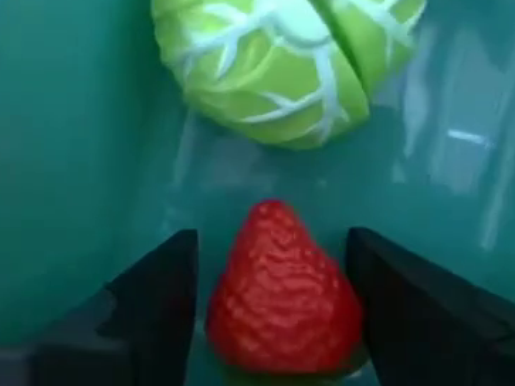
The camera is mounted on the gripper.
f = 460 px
What's the depth of the red strawberry in this frame in centimeters? Number only.
8.9
What's the depth of the teal tupperware in this frame in centimeters? Number only.
10.4
Planning a pinch grasp on the red strawberry: how wide is it in centimeters? Number only.
2.9
How far does the teal tupperware near <504, 166> sit from the red strawberry near <284, 314> in centimeters? Number only.
6.1
